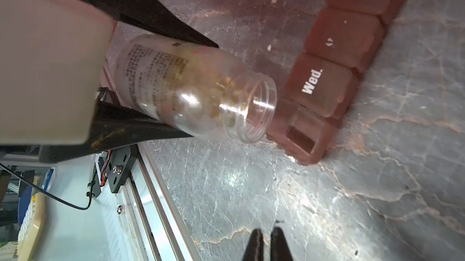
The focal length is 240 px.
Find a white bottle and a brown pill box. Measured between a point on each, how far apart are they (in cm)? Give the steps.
White bottle: pixel (187, 83), depth ≈ 12.3 cm
Brown pill box: pixel (346, 34), depth ≈ 13.4 cm
Gap across the image ≈ 8.9 cm
Depth gap = 13.4 − 12.3 = 1.1 cm
Distance = √(gap across the image² + depth gap²) = √(8.9² + 1.1²) = 9.0 cm
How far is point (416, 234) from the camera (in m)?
0.11
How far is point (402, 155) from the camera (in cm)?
12.4
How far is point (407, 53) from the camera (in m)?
0.13
